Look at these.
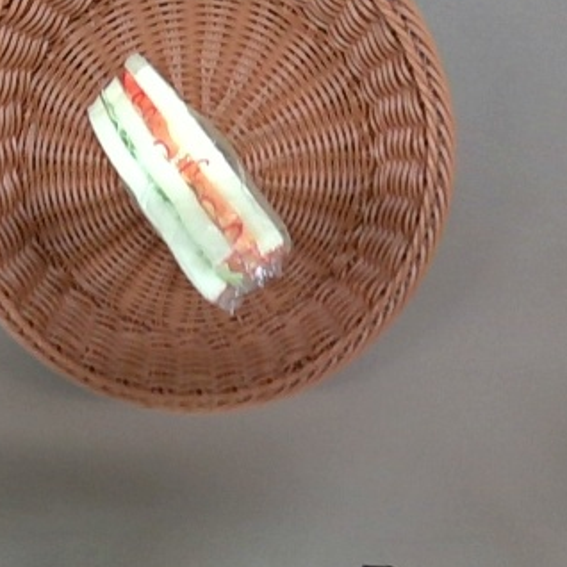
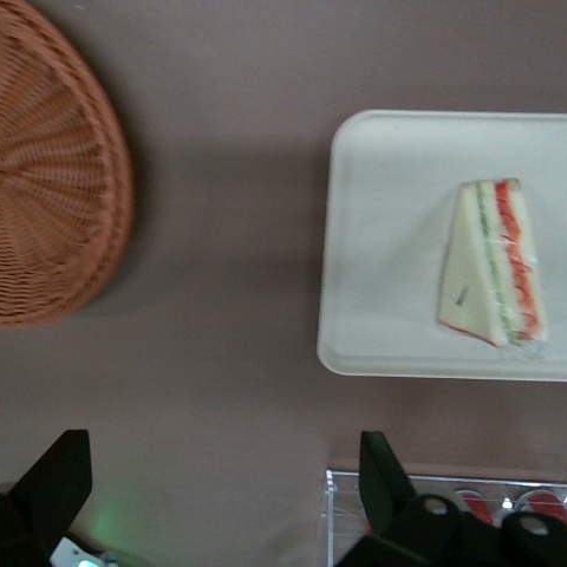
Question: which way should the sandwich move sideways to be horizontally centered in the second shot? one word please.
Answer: left

